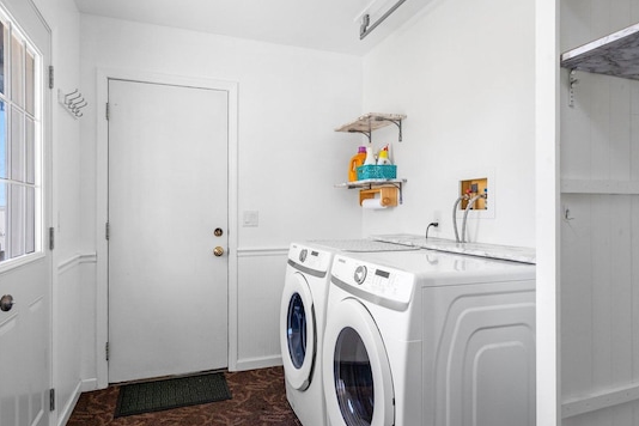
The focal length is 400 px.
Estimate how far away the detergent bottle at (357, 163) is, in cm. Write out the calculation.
Opposite edges: (364, 145), (348, 181)
Physical span ≈ 30.2 cm
Apparent span = sqrt((364 - 348)^2 + (181 - 145)^2) = 39 px
Depth = focal length * physical span / apparent span = 400 * 30.2 / 39 = 309.7 cm
